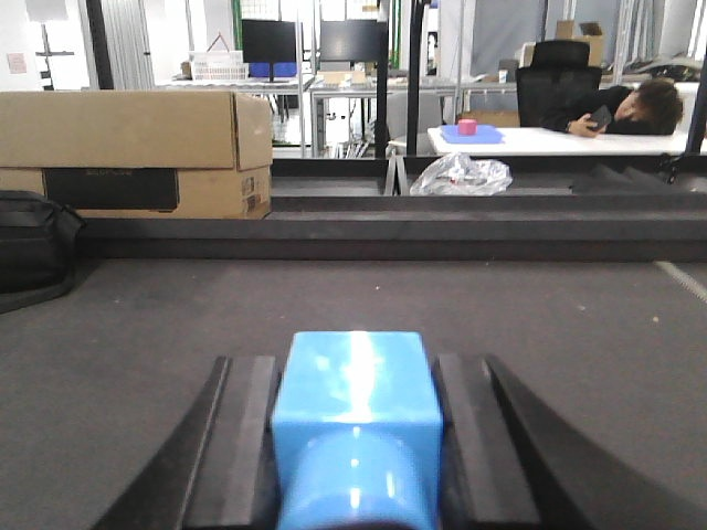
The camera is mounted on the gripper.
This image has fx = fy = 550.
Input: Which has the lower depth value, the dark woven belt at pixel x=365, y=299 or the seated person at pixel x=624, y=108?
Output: the dark woven belt
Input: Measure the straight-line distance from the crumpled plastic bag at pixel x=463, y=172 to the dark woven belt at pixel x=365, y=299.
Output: 95.8 cm
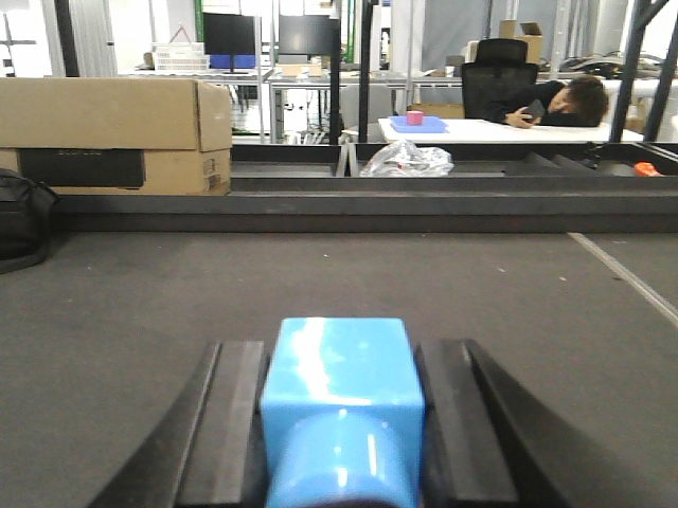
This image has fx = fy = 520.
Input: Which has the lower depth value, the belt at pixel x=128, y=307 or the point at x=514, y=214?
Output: the belt at pixel x=128, y=307
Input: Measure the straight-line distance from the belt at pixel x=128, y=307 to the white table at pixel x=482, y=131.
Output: 181.5 cm
